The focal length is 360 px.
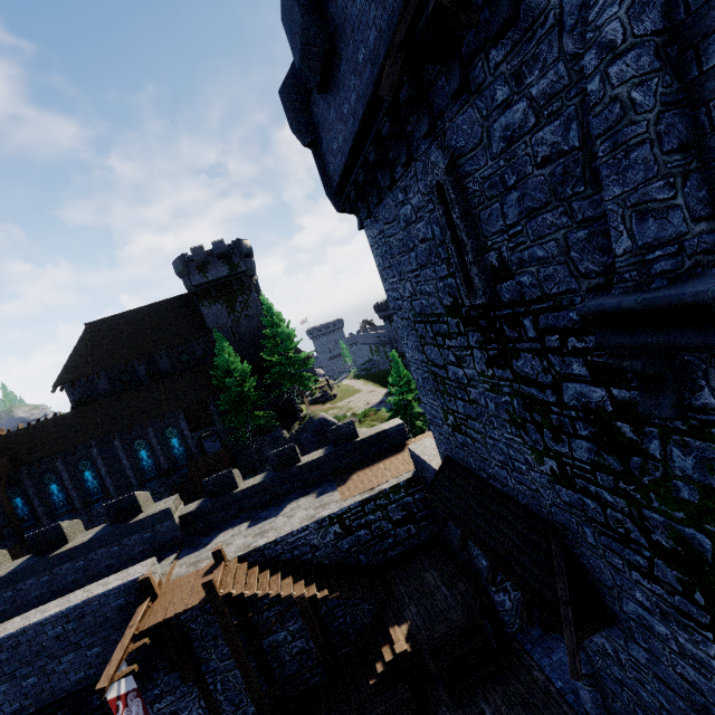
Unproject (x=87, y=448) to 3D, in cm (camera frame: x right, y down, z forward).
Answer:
(-2533, 855, 3356)

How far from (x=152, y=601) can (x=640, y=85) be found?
1598cm

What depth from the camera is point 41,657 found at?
36.6 ft

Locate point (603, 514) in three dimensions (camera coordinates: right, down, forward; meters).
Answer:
(3.63, 2.31, 5.26)

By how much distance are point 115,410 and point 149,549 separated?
2449 cm

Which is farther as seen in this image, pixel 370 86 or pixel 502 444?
pixel 502 444

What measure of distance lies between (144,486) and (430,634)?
3339cm

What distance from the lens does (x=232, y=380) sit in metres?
31.8

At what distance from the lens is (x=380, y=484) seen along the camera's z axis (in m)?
14.4

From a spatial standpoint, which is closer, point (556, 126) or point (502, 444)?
point (556, 126)

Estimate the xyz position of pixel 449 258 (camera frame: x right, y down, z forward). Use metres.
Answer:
(1.75, -1.87, 6.78)

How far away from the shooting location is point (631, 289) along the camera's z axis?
11.2 ft

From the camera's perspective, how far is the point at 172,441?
116ft

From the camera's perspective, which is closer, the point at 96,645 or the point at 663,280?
the point at 663,280

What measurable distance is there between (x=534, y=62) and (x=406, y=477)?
1309cm

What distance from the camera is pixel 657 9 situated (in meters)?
2.95

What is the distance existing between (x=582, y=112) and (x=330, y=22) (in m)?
6.20

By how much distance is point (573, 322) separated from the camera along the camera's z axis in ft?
14.9

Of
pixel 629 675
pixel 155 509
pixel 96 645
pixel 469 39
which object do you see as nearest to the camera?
pixel 469 39

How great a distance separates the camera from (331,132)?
9242mm

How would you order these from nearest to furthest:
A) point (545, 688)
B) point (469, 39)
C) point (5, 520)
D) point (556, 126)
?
point (556, 126) → point (469, 39) → point (545, 688) → point (5, 520)

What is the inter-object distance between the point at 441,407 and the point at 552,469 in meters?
3.92

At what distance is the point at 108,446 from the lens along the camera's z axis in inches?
1336
